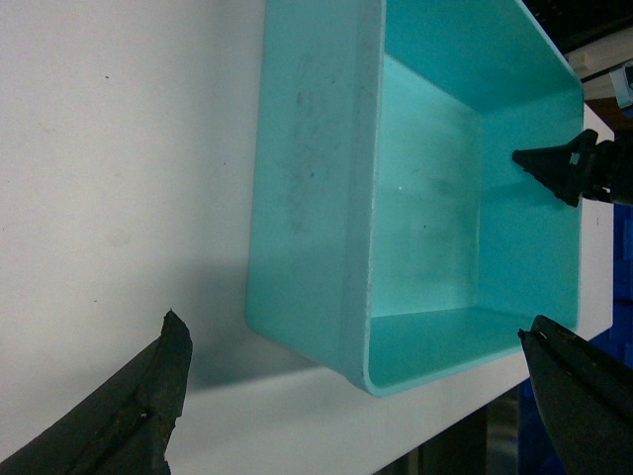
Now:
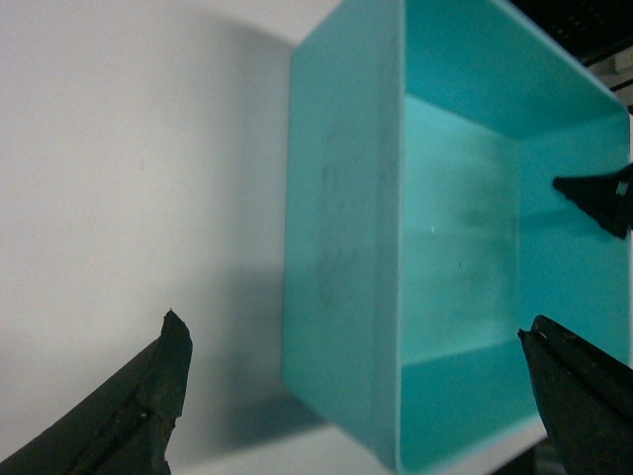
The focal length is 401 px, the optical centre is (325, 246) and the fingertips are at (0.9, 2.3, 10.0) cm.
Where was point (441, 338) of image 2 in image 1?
[406, 295]
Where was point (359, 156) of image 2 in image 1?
[336, 79]
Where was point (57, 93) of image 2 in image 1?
out of view
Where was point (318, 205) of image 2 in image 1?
[292, 128]
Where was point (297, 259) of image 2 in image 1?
[267, 189]
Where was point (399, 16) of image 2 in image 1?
out of view
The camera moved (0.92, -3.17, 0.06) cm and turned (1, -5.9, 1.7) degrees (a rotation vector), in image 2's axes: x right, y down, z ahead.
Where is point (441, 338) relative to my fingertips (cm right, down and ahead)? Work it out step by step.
Match in image 1: (406, 295)
Lens distortion: small
Without the rotation = (406, 295) rotated by (-1, 5.9, -1.7) degrees = (452, 300)
Shift in y = 300 - 338 = -38 px
Pixels from centre = 300 - 246 = 54 px
Depth = (focal length * move down - pixels from centre * move ahead) / shift = (401 * (-3.17) - 54 * 0.06) / (-38) = (-1271.17 - 3.24) / (-38) = -1274.41 / (-38) = 33.5 cm
Right of the camera = (x - centre x) * depth / focal length = (441 - 325) * 33.5 / 401 = 9.7 cm
Down from the camera = (y - centre y) * depth / focal length = (338 - 246) * 33.5 / 401 = 7.7 cm
From the fingertips = (right, down, depth) - fingertips = (9.7, 7.7, 33.5) - (0.9, 2.3, 10.0) = (8.8, 5.4, 23.5) cm
If I closed now, would that point be between the fingertips? no
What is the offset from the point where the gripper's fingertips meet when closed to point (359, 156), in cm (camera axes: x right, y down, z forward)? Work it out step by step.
Match in image 1: (336, 79)
Lens distortion: small
Without the rotation = (336, 79) rotated by (-1, 5.9, -1.7) degrees = (372, 85)
Shift in y = 85 - 156 = -71 px
Pixels from centre = 85 - 246 = -161 px
Depth = (focal length * move down - pixels from centre * move ahead) / shift = (401 * (-3.17) - (-161) * 0.06) / (-71) = (-1271.17 - (-9.66)) / (-71) = -1261.51 / (-71) = 17.8 cm
Right of the camera = (x - centre x) * depth / focal length = (359 - 325) * 17.8 / 401 = 1.5 cm
Down from the camera = (y - centre y) * depth / focal length = (156 - 246) * 17.8 / 401 = -4.0 cm
From the fingertips = (right, down, depth) - fingertips = (1.5, -4.0, 17.8) - (0.9, 2.3, 10.0) = (0.6, -6.3, 7.8) cm
If I closed now, would that point be between the fingertips? no
